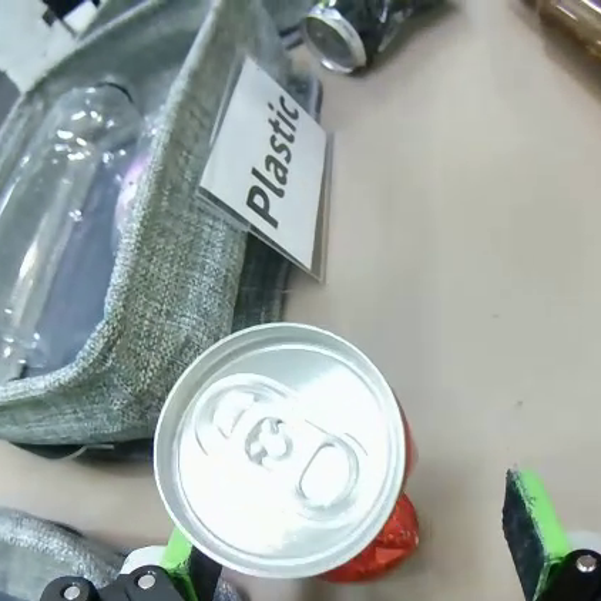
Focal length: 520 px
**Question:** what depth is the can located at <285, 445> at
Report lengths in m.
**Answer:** Maybe 0.101m.

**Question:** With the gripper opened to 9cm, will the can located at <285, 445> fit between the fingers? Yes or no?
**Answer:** yes

